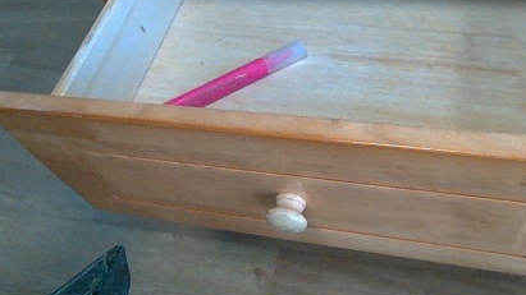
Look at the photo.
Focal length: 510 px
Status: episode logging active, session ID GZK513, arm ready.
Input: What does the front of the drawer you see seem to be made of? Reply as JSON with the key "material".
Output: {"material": "wood"}
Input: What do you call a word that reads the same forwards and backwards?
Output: A word that reads the same in both directions is called a palindrome.
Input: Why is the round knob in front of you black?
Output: The round knob isn't black; it is a pale, whitish colour.
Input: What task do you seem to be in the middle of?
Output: Possibly putting away or retrieving something from a drawer
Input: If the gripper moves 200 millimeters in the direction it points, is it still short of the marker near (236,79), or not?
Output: Yes.
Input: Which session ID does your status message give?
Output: GZK513
